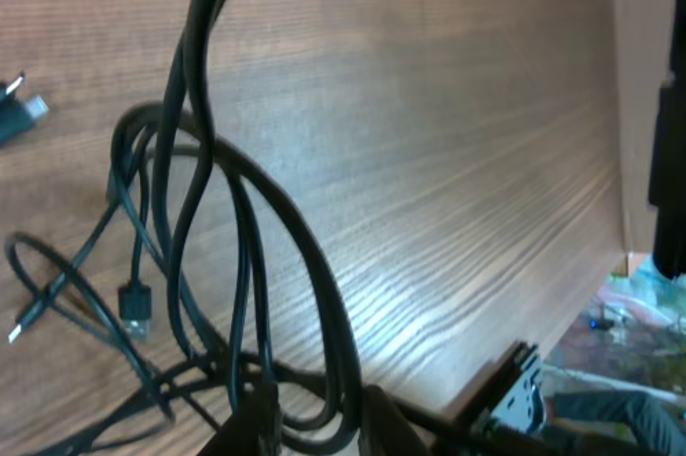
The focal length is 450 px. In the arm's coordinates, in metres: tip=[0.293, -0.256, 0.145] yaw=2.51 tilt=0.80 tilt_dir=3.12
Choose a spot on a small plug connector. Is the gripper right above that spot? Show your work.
Small plug connector: pixel (134, 294)
Where the gripper would land: (112, 307)
Offset right in the image ≈ 0.009 m
Offset up in the image ≈ 0.006 m
Image right, in the arm's axes = (cos(yaw), sin(yaw)) = (cos(2.51), sin(2.51)) = (-0.807, 0.590)
Image up, in the arm's axes = (-sin(yaw), cos(yaw)) = (-0.590, -0.807)
Move = offset right × image right + offset up × image up = 0.009 × (-0.807, 0.590) + 0.006 × (-0.590, -0.807) = (-0.011, 0.000) m
Target = tip + move = (0.293, -0.256) + (-0.011, 0.000) = (0.282, -0.256) m
Distance to move = √((-0.011)² + 0.000²) = 0.011 m
Lined up (within 0.02 m)? 0.011 < 0.02, so yes
